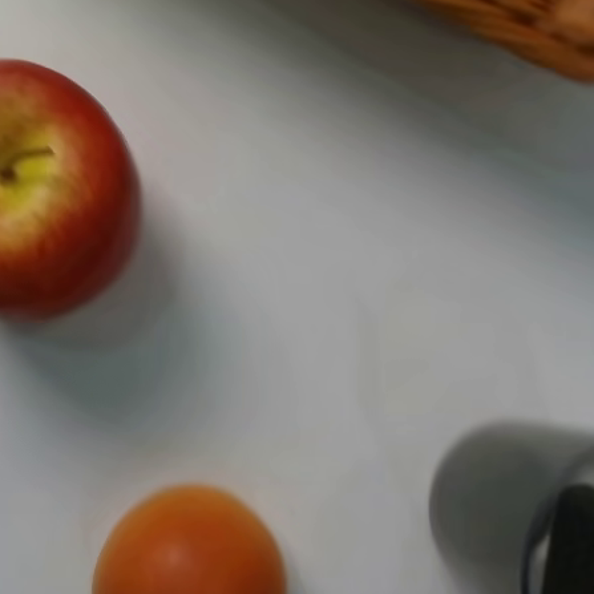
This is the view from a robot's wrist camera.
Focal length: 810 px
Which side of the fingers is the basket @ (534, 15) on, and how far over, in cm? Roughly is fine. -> From here, 11 cm right.
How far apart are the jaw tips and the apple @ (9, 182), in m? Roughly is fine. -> About 0.15 m straight-line.
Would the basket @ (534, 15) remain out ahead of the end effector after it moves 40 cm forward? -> Nope.
